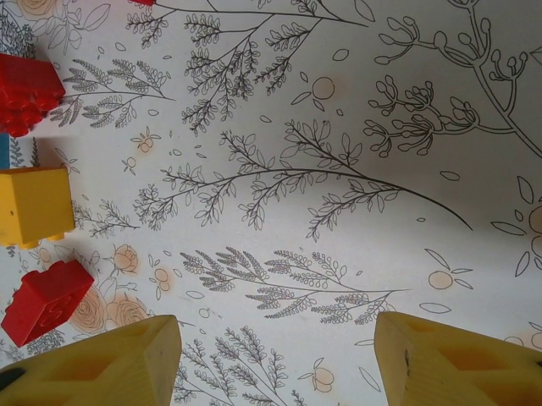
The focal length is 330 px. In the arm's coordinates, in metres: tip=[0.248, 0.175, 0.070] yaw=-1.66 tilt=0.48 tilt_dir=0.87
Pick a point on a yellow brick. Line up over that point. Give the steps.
Yellow brick: at (36, 211)
Going straight down, the gripper lands at: (327, 261)
Error right in the picture: about -0.157 m
Error up in the picture: about 0.017 m
Picture right, in the arm's axes = (cos(yaw), sin(yaw)) = (cos(-1.66), sin(-1.66)) = (-0.089, -0.996)
Picture up, in the arm's axes = (-sin(yaw), cos(yaw)) = (0.996, -0.089)
Move = error right * picture right + error up * picture up = -0.157 * (-0.089, -0.996) + 0.017 * (0.996, -0.089) = (0.031, 0.155) m
Goal = tip + move = (0.248, 0.175) + (0.031, 0.155) = (0.279, 0.330) m
Distance to move = sqrt(0.031^2 + 0.155^2) = 0.158 m
Lined up already (within 0.02 m)? 0.158 >= 0.02, so no
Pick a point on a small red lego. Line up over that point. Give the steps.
Small red lego: at (47, 298)
Going straight down, the gripper lands at: (327, 261)
Error right in the picture: about -0.151 m
Error up in the picture: about -0.032 m
Picture right, in the arm's axes = (cos(yaw), sin(yaw)) = (cos(-1.66), sin(-1.66)) = (-0.089, -0.996)
Picture up, in the arm's axes = (-sin(yaw), cos(yaw)) = (0.996, -0.089)
Move = error right * picture right + error up * picture up = -0.151 * (-0.089, -0.996) + (-0.032) * (0.996, -0.089) = (-0.018, 0.153) m
Goal = tip + move = (0.248, 0.175) + (-0.018, 0.153) = (0.230, 0.328) m
Distance to move = sqrt((-0.018)^2 + 0.153^2) = 0.154 m
Lined up already (within 0.02 m)? 0.154 >= 0.02, so no
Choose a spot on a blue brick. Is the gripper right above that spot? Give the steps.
Blue brick: at (6, 145)
Going straight down, the gripper lands at: (327, 261)
Error right in the picture: about -0.210 m
Error up in the picture: about 0.054 m
Picture right, in the arm's axes = (cos(yaw), sin(yaw)) = (cos(-1.66), sin(-1.66)) = (-0.089, -0.996)
Picture up, in the arm's axes = (-sin(yaw), cos(yaw)) = (0.996, -0.089)
Move = error right * picture right + error up * picture up = -0.210 * (-0.089, -0.996) + 0.054 * (0.996, -0.089) = (0.072, 0.204) m
Goal = tip + move = (0.248, 0.175) + (0.072, 0.204) = (0.320, 0.379) m
Distance to move = sqrt(0.072^2 + 0.204^2) = 0.216 m
Lined up (within 0.02 m)? 0.216 >= 0.02, so no
